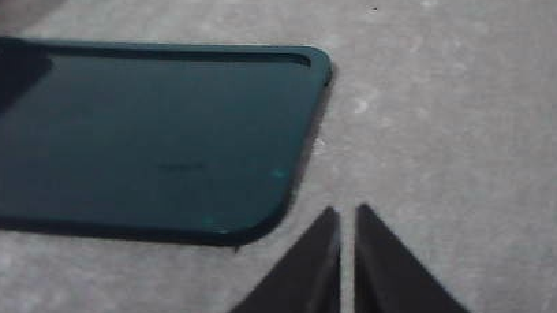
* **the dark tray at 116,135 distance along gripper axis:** 21 centimeters
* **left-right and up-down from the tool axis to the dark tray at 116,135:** 13 centimeters left, then 8 centimeters down
